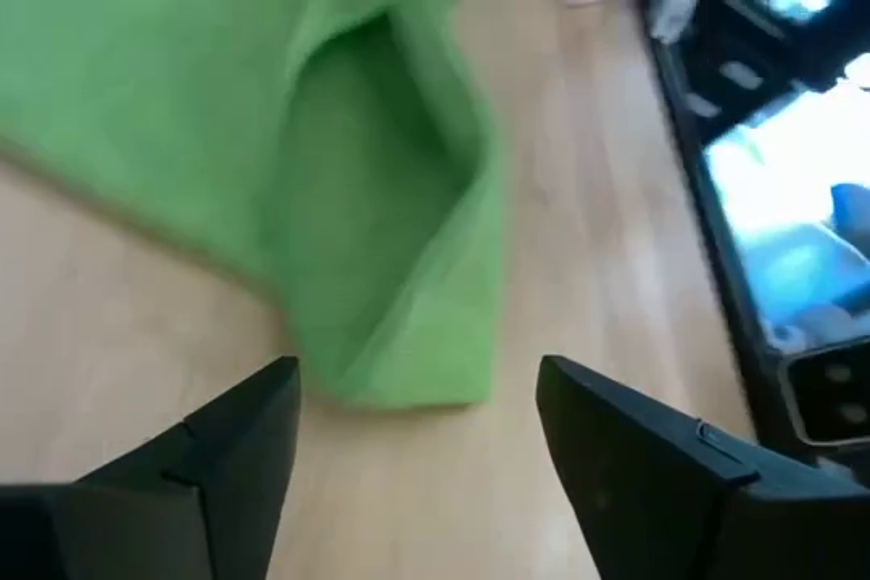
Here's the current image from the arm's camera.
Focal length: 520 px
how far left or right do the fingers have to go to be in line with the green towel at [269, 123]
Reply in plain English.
Roughly 46 mm to the left.

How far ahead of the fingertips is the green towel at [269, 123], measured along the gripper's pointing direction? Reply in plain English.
It's 104 mm.

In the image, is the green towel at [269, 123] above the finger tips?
Yes.

